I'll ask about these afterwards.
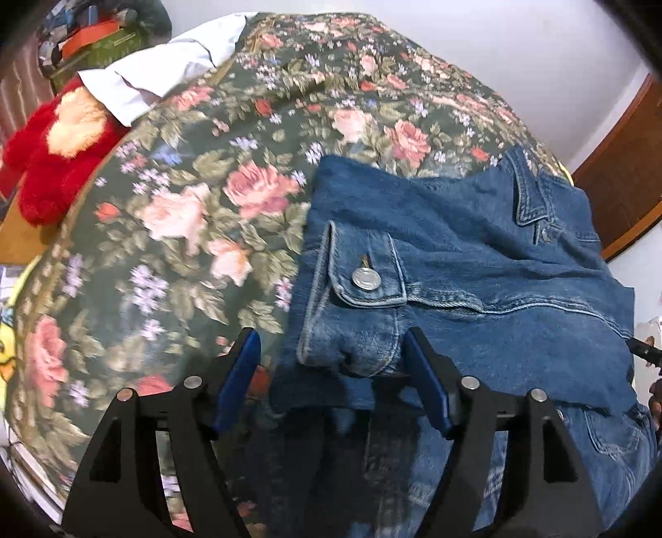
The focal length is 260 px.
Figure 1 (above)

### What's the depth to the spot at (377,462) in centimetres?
11.5

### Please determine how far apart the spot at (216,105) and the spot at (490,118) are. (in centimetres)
37.8

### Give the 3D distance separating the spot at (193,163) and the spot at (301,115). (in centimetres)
13.3

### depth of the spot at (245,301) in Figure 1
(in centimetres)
16.1

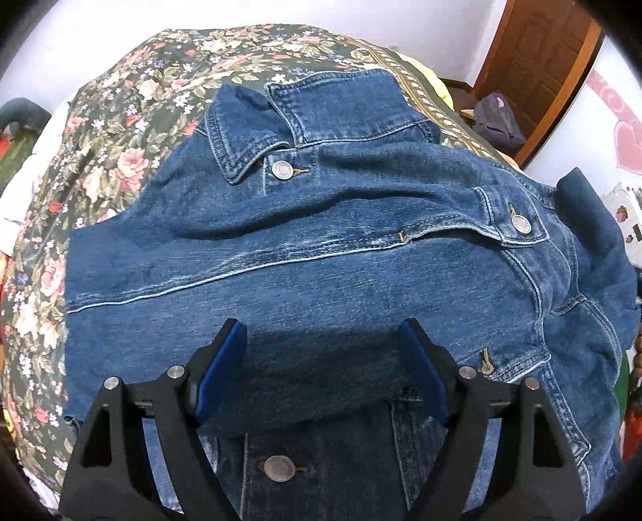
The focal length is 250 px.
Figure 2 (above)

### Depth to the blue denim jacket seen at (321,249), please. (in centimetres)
14.4

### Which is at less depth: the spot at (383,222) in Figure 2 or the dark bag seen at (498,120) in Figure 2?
spot at (383,222) in Figure 2

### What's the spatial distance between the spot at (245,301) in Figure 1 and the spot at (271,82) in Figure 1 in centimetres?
25.1

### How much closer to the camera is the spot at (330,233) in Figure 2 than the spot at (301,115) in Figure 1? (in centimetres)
10.1

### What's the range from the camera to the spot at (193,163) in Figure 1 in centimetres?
18.6

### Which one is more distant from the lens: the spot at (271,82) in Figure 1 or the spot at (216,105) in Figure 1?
spot at (271,82) in Figure 1

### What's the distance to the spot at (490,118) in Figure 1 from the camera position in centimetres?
28.6

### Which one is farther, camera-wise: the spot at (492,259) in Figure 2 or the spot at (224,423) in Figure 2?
spot at (492,259) in Figure 2

